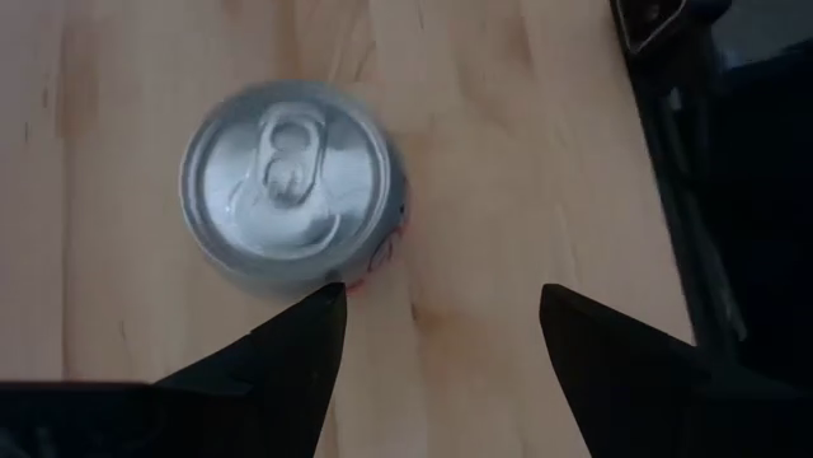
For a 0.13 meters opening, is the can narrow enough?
Yes.
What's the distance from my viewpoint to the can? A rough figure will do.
0.11 meters.
